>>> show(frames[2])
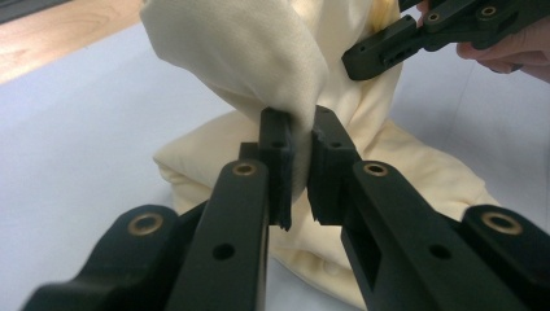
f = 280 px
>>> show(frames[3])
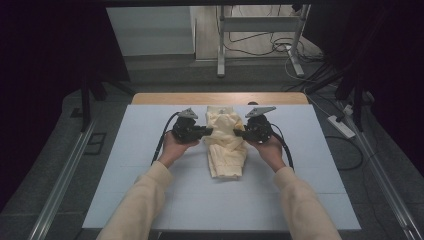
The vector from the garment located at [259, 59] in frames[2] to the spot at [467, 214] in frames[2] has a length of 7.1 cm.
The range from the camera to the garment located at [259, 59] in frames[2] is 9.0 cm.
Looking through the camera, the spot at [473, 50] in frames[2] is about 15.0 cm away.
